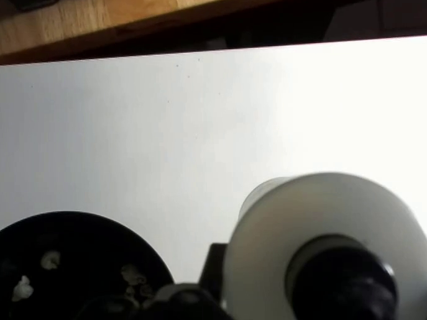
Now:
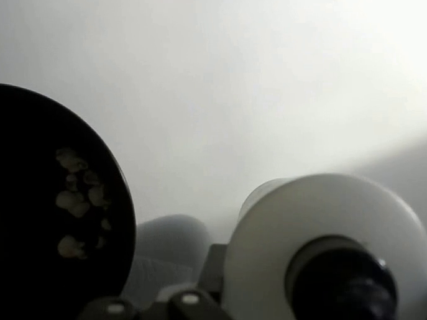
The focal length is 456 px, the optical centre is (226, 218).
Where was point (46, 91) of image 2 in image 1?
[118, 215]
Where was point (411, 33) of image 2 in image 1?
[423, 190]
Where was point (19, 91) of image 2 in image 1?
[103, 220]
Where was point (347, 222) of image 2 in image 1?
moved
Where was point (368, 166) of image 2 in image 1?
hidden
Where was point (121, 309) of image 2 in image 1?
on the gripper
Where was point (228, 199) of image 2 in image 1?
hidden
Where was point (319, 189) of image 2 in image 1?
moved
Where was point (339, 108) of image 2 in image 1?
hidden
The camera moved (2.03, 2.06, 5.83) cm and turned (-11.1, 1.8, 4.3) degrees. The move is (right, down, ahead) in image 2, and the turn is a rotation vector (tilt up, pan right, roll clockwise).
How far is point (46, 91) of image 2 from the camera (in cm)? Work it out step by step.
Match in image 1: (118, 215)
Lens distortion: small
Corrected for the turn = (118, 215) rotated by (11.1, -1.8, -4.3) degrees = (97, 134)
Disparity in x = 97 - 46 = 51 px
Pixels from centre = 97 - 226 = -129 px
Depth = (focal length · move right - pixels from centre · move ahead) / disparity = (456 · 2.03 - (-129) · 5.83) / 51 = (925.68 - (-752.07)) / 51 = 1677.75 / 51 = 32.9 cm
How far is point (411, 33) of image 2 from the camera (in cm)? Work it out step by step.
Match in image 1: (423, 190)
Lens distortion: small
Corrected for the turn = (423, 190) rotated by (11.1, -1.8, -4.3) degrees = (407, 85)
Disparity in y = 85 - 33 = 52 px
Pixels from centre = 85 - 218 = -133 px
Depth = (focal length · move down - pixels from centre · move ahead) / disparity = (456 · 2.06 - (-133) · 5.83) / 52 = (939.36 - (-775.39)) / 52 = 1714.75 / 52 = 33.0 cm
